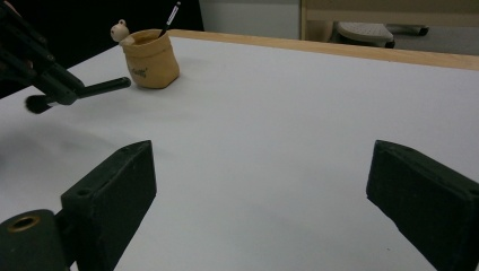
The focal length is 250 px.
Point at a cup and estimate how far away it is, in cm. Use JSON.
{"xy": [154, 68], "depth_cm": 38.8}
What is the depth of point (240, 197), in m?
0.23
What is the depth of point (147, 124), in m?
0.34
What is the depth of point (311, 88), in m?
0.35
